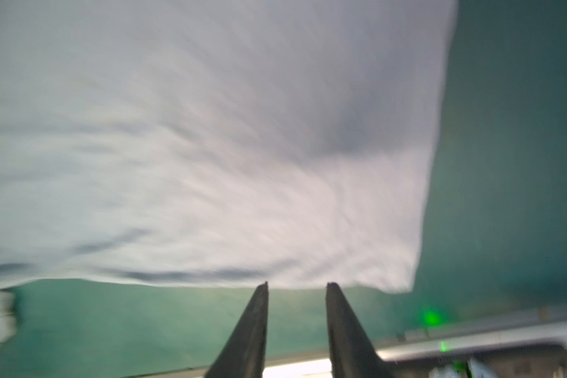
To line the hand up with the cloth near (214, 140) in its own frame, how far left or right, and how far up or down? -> Left by 59 mm, up by 38 mm.
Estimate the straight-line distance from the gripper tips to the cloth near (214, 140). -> ~118 mm.
